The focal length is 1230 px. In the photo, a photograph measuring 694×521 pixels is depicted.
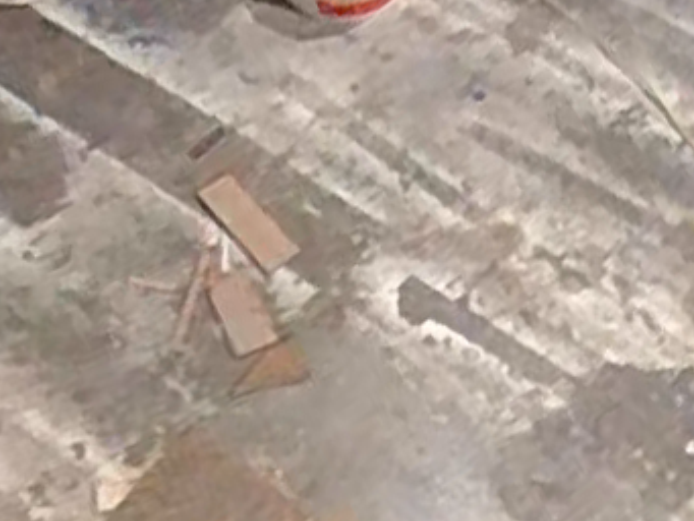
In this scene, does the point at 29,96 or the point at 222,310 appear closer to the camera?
the point at 222,310

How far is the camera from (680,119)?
1.728 meters

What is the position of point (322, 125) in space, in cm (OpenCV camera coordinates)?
(-3.5, -19.6, 178.1)

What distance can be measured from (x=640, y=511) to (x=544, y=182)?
1.571 feet

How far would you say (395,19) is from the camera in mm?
1873

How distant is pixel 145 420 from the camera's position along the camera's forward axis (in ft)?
5.048

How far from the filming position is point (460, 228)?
164.8 cm

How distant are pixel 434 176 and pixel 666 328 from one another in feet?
1.236

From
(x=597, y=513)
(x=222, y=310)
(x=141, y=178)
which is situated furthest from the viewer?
(x=141, y=178)

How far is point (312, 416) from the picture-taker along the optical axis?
152.7 cm

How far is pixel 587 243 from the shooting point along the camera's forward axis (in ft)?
5.327

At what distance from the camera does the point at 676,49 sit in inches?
70.61

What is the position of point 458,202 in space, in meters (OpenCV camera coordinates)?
(0.153, -0.079, 1.675)

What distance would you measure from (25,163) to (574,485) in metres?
0.952

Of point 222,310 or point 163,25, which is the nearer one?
point 222,310

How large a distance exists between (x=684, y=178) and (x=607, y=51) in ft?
0.808

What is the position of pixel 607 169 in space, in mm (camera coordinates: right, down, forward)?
(361, -125, 1690)

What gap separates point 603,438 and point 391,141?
52.2 centimetres

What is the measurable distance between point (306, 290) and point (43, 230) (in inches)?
16.02

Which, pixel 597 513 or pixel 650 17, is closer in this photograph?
pixel 597 513

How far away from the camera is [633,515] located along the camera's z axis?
55.75 inches

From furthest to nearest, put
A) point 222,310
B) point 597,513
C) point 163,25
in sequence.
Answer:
1. point 163,25
2. point 222,310
3. point 597,513

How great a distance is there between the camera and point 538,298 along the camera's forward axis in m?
1.582
